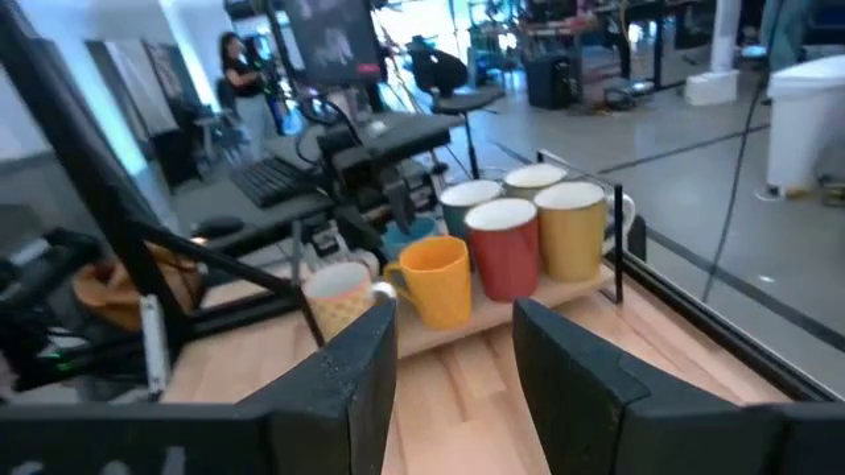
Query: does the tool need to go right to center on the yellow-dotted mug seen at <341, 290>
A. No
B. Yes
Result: A. No
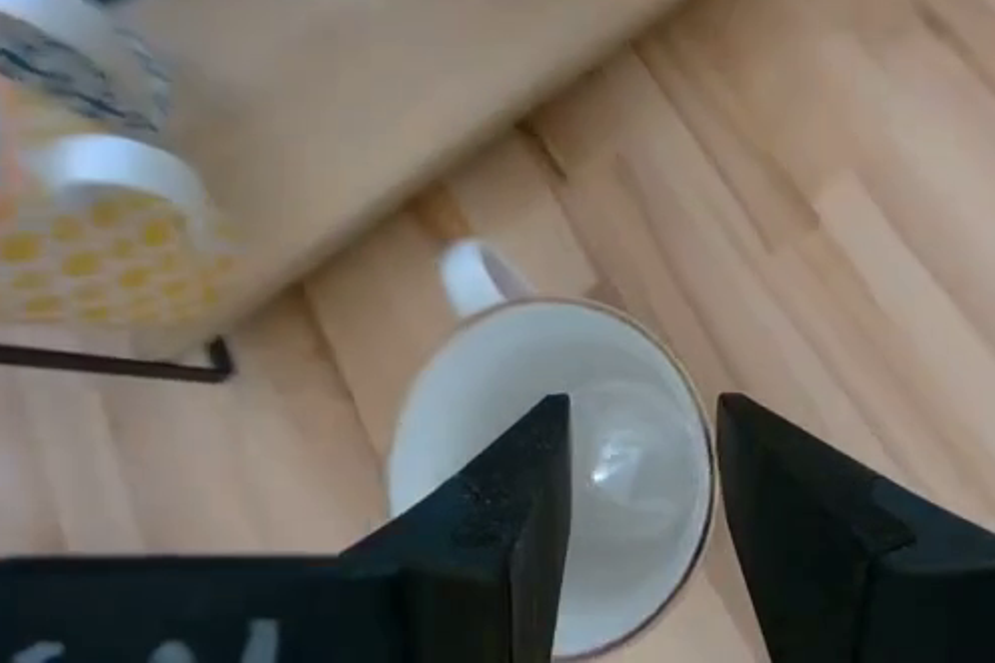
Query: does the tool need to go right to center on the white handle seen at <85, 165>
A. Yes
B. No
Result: B. No
